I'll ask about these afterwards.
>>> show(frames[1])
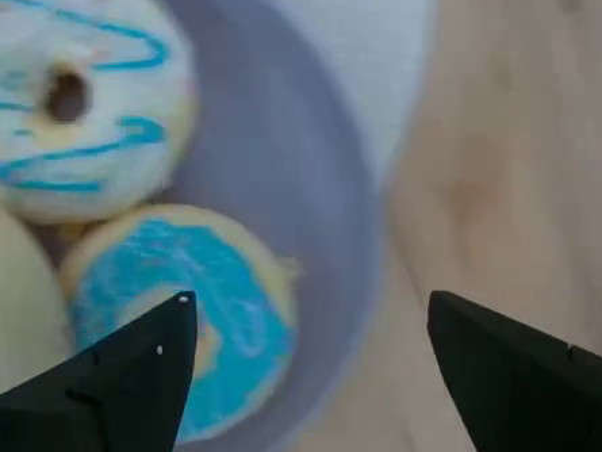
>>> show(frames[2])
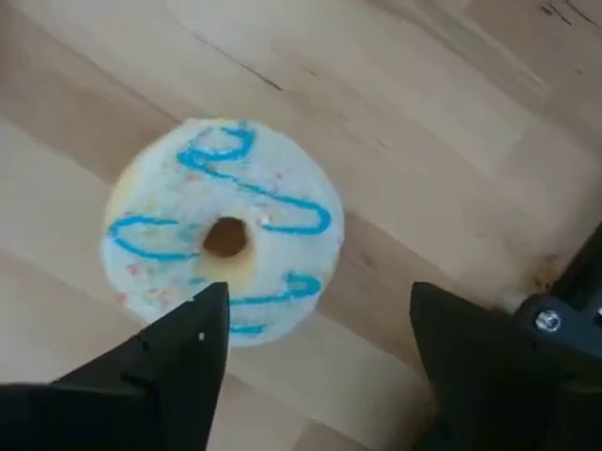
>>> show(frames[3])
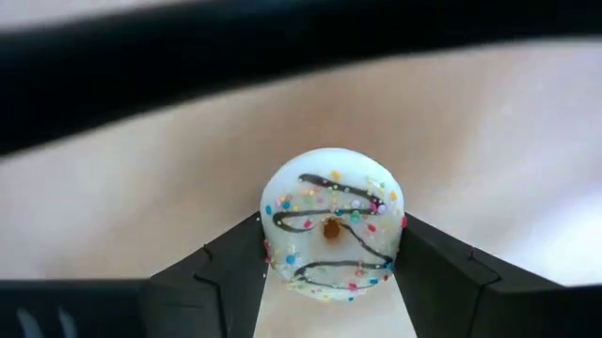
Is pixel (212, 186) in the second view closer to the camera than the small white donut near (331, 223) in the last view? nope
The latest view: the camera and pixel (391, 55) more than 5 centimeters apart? yep
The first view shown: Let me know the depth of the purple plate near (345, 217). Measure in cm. around 15.4 centimeters
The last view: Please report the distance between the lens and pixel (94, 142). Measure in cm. around 11.1 centimeters
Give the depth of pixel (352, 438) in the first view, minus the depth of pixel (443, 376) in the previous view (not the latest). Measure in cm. 9.0 centimeters
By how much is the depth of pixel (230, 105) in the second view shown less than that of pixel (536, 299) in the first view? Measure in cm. 3.6 centimeters
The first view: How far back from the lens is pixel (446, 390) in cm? around 18.4 centimeters
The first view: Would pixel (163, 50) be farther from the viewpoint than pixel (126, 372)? yep
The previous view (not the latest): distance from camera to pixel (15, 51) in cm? around 13.6 centimeters
